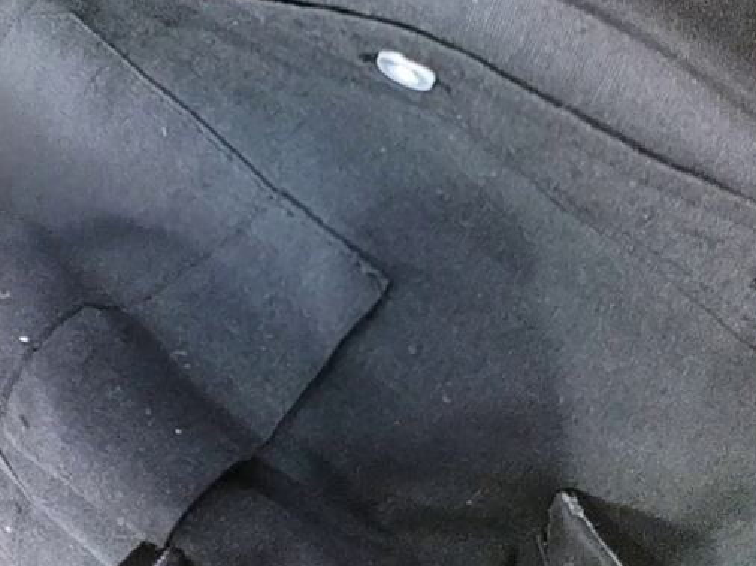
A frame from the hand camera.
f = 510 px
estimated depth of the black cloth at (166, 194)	108 mm
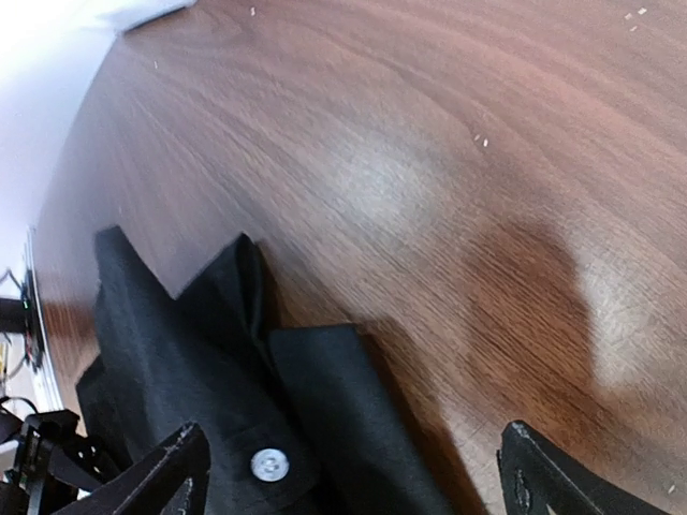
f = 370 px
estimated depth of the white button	107 mm
